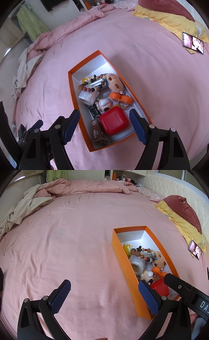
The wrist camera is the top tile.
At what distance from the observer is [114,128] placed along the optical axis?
0.139 meters

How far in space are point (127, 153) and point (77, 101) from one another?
0.181 meters

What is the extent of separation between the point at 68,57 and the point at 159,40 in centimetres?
47.7

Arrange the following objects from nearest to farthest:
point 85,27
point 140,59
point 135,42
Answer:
point 140,59
point 135,42
point 85,27

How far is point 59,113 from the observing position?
258mm

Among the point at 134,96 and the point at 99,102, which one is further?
the point at 99,102

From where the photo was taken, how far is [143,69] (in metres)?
0.215

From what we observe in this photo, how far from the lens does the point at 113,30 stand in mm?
386

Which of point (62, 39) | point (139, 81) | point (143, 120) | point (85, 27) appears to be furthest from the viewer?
point (62, 39)

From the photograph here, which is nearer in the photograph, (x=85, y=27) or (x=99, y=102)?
(x=99, y=102)

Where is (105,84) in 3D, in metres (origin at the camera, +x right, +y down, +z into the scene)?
(0.003, -0.012, 0.201)

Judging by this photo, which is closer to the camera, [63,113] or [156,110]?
[156,110]

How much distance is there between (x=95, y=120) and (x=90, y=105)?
50mm

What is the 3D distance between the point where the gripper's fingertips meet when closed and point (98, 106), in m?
0.073

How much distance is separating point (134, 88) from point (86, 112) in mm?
144

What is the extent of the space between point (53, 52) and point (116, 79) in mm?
721

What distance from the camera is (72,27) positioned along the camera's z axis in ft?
2.089

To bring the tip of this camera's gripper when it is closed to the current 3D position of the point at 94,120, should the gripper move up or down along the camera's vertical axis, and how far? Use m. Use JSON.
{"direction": "down", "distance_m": 0.033}

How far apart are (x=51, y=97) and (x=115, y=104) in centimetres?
29.9

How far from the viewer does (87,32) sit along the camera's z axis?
1.642 feet

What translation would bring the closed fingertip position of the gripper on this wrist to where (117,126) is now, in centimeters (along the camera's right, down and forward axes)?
(2.3, 3.4, 0.8)

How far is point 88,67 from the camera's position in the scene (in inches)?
10.44

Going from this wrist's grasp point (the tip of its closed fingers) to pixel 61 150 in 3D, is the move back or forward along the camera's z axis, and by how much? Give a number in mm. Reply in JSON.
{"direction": "back", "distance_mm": 88}

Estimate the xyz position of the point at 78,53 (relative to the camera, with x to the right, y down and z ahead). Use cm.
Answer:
(-13.9, -19.2, 38.7)

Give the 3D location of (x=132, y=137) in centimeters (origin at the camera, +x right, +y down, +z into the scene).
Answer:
(6.5, 11.1, 15.3)

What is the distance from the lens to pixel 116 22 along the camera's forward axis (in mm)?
430

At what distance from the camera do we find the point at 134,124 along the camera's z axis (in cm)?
8.9
